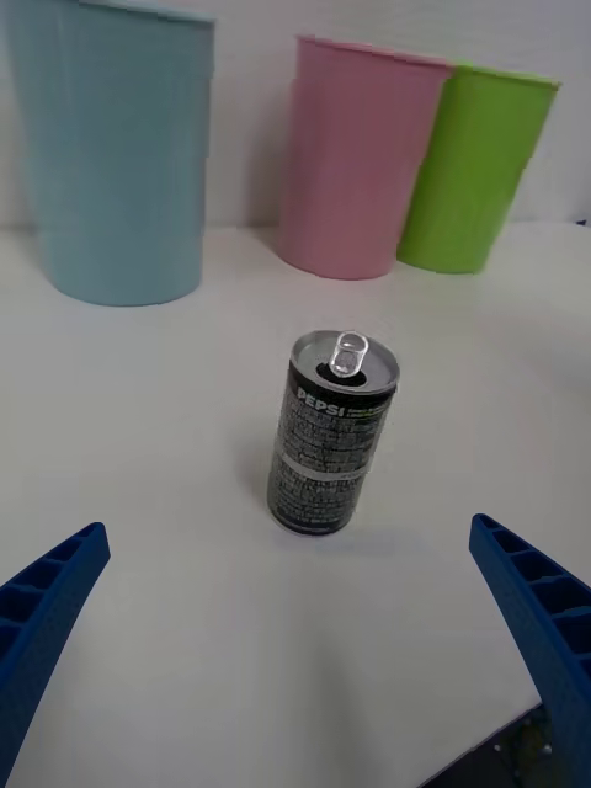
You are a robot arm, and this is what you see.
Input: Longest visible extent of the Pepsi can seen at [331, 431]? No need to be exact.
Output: At full length, the Pepsi can seen at [331, 431] measures close to 4 inches.
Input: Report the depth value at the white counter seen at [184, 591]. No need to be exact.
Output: The white counter seen at [184, 591] appears at a camera distance of 9 inches.
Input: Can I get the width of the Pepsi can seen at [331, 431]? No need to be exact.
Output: For the Pepsi can seen at [331, 431], the width is 2 inches.
